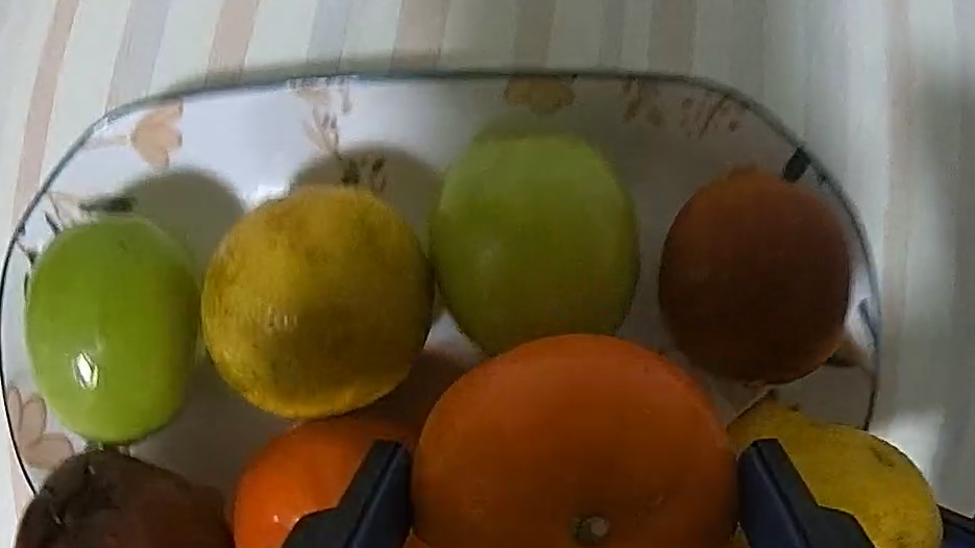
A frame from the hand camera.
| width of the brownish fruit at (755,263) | 4.8 cm |
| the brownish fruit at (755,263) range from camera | 14.5 cm |
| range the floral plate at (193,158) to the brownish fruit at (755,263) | 15.7 cm |
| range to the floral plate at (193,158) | 16.2 cm |
